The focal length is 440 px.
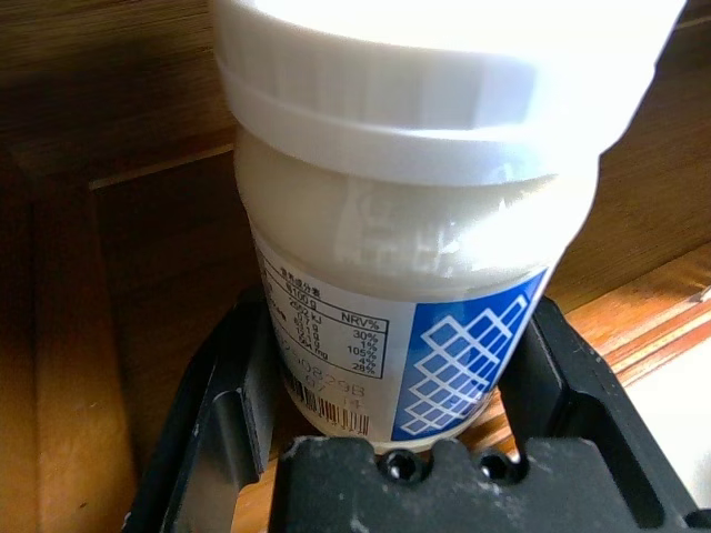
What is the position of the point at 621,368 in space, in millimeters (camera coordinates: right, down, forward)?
(74, 28, 120)

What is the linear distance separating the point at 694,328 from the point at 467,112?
4.89 inches

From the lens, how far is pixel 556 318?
8.3cm

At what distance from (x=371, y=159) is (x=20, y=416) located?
0.11m

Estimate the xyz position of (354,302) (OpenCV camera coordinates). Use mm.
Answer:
(0, 5, 61)

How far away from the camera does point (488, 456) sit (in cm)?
6.1

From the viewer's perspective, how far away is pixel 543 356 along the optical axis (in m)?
0.07

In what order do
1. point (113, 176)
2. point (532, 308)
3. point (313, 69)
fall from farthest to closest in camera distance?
point (113, 176)
point (532, 308)
point (313, 69)

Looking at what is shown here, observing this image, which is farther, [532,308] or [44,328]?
[44,328]

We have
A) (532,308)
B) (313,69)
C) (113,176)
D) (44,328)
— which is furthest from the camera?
(113,176)

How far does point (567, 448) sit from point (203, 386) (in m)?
0.06

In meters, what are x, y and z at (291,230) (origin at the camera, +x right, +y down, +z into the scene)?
(-0.009, -0.005, 0.058)

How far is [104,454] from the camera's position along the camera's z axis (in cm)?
10.4

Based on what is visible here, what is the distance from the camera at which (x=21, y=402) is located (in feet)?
0.36

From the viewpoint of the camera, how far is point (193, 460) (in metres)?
0.06

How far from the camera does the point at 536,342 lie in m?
0.08

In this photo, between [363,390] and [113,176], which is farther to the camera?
[113,176]

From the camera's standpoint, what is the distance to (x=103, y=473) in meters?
0.10

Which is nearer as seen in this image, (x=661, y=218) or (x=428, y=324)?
(x=428, y=324)

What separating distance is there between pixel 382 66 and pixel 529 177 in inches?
0.84

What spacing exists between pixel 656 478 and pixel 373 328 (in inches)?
1.76

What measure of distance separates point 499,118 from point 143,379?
11.2 centimetres

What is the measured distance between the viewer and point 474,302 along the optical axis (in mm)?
61
